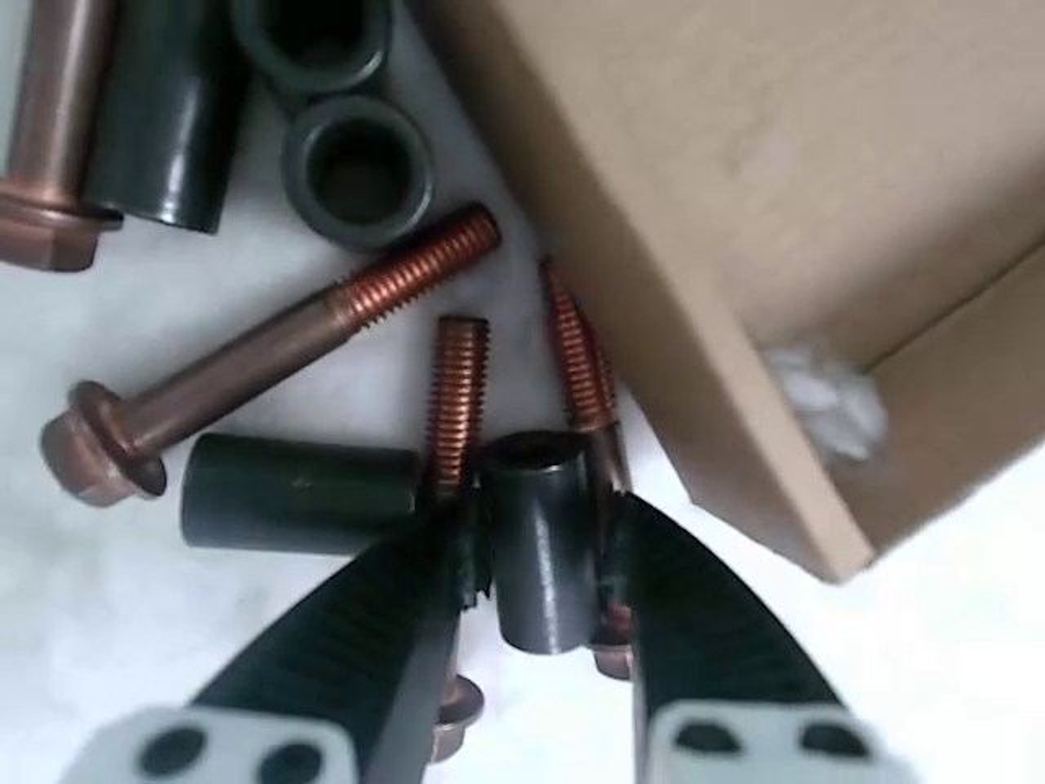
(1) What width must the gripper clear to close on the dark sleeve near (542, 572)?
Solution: I'd say 1.7 cm.
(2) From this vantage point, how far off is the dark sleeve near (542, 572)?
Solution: It's about 11.4 cm away.
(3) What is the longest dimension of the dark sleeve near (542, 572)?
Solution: My estimate is 3.6 cm.
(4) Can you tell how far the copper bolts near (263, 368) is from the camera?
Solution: Somewhere near 10.5 cm.
